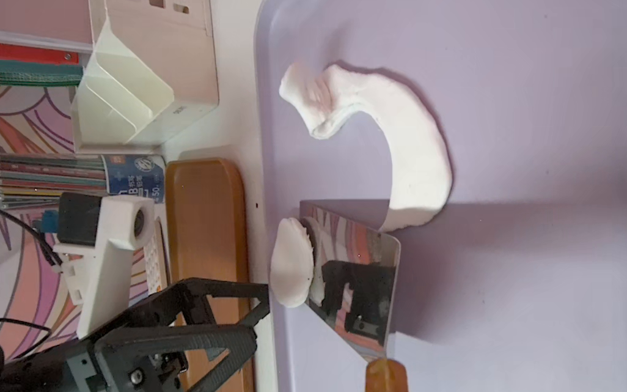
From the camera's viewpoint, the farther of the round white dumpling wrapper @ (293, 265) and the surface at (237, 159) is the surface at (237, 159).
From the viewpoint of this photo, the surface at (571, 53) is 14.3 cm away.
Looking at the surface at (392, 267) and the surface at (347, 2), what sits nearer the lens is the surface at (392, 267).
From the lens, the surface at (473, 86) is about 18.3 cm away.
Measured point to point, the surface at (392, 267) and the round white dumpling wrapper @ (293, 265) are 10.4 cm apart.
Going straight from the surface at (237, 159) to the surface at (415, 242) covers 25.1 cm.
